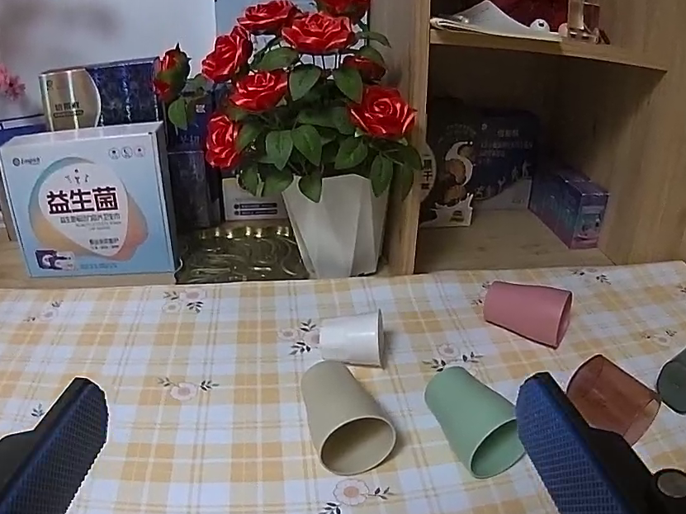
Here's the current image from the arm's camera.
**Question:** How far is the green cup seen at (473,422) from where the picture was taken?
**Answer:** 40.7 centimetres

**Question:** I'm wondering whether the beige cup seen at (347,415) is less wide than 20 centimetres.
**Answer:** yes

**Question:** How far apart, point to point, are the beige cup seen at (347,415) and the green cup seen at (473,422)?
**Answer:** 11.2 centimetres

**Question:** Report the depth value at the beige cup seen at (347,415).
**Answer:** 41.1 centimetres

